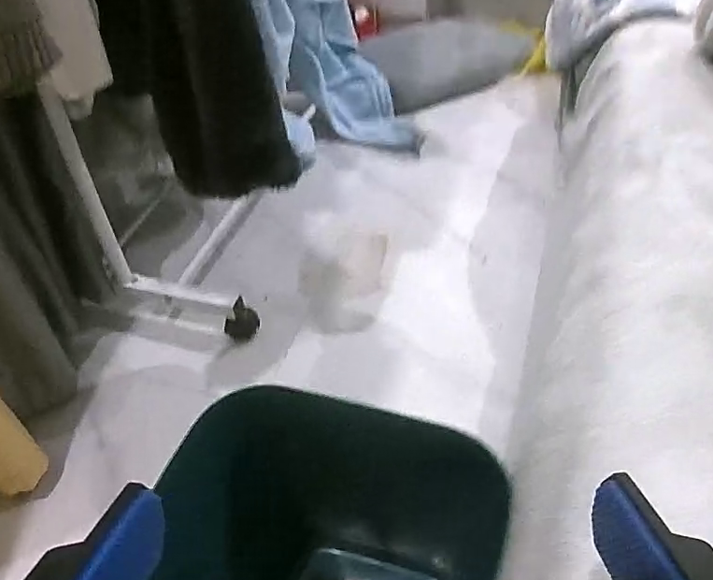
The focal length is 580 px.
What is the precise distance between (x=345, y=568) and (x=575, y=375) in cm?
40.1

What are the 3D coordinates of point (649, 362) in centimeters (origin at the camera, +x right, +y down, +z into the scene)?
(12.6, 3.0, 22.4)

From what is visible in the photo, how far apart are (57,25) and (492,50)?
1.15m

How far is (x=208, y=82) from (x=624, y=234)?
0.37m

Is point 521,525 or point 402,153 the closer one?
point 521,525

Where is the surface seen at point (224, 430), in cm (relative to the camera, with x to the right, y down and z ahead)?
(-9.5, 10.0, 39.9)

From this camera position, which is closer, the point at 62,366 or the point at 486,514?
the point at 486,514

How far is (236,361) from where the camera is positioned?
0.78 metres

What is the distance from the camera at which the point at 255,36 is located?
1.531 ft

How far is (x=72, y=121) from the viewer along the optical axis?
2.177ft

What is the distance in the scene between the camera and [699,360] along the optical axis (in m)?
0.21

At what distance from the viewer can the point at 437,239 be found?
92.9 centimetres

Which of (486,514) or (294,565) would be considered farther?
(294,565)

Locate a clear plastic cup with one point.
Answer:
[346,276]

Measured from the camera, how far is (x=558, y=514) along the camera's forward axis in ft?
0.70

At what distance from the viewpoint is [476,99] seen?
1275 mm

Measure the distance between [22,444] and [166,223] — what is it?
0.51 meters

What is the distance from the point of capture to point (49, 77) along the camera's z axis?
0.43 metres
